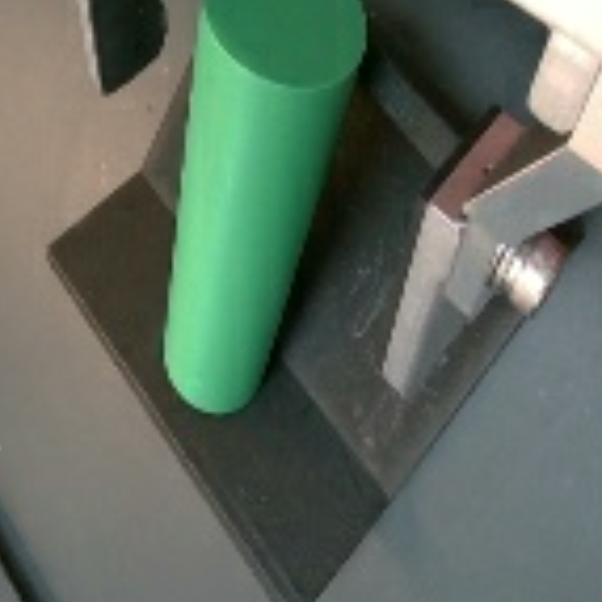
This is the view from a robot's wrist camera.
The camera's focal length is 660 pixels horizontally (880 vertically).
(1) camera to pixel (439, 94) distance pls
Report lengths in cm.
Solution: Estimated at 19 centimeters.
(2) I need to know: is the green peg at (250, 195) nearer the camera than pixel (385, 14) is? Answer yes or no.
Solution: Yes
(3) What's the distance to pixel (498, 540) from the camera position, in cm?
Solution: About 19 centimeters.
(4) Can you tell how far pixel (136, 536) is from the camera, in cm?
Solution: Maybe 25 centimeters.
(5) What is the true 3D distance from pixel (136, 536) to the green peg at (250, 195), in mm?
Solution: My estimate is 153 millimeters.
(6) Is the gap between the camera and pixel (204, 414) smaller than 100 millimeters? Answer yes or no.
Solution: No
